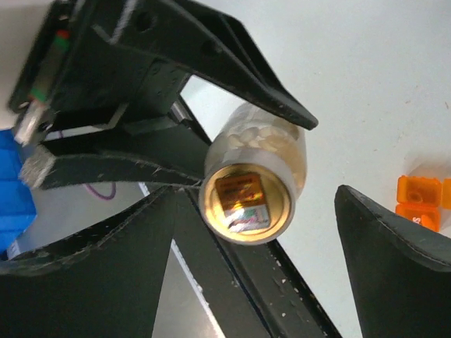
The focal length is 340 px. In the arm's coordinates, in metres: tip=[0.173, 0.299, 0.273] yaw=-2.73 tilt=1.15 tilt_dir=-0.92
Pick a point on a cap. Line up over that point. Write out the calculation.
Cap: pixel (247, 202)
Going straight down, the gripper lands at: (255, 190)
Offset right in the picture ≈ 0.004 m
Offset up in the picture ≈ -0.005 m
Picture right, in the arm's axes = (cos(yaw), sin(yaw)) = (cos(-2.73), sin(-2.73)) = (-0.916, -0.400)
Picture up, in the arm's axes = (-sin(yaw), cos(yaw)) = (0.400, -0.916)
Move = offset right × picture right + offset up × picture up = 0.004 × (-0.916, -0.400) + (-0.005) × (0.400, -0.916) = (-0.006, 0.003) m
Target = tip + move = (0.173, 0.299) + (-0.006, 0.003) = (0.167, 0.302) m
Length of the move = √((-0.006)² + 0.003²) = 0.007 m
Lined up to begin with (within 0.02 m)? 0.007 < 0.02, so yes
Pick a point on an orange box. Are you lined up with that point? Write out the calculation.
Orange box: pixel (425, 200)
Going straight down, the gripper lands at: (255, 190)
Offset right in the picture ≈ 0.062 m
Offset up in the picture ≈ 0.008 m (measured parallel to the ground, though from here the point appears below the landing spot)
Picture right, in the arm's axes = (cos(yaw), sin(yaw)) = (cos(-2.73), sin(-2.73)) = (-0.916, -0.400)
Picture up, in the arm's axes = (-sin(yaw), cos(yaw)) = (0.400, -0.916)
Move = offset right × picture right + offset up × picture up = 0.062 × (-0.916, -0.400) + 0.008 × (0.400, -0.916) = (-0.054, -0.032) m
Target = tip + move = (0.173, 0.299) + (-0.054, -0.032) = (0.119, 0.267) m
Length of the move = √((-0.054)² + (-0.032)²) = 0.063 m
Lined up (within 0.02 m)? 0.063 ≥ 0.02, so no
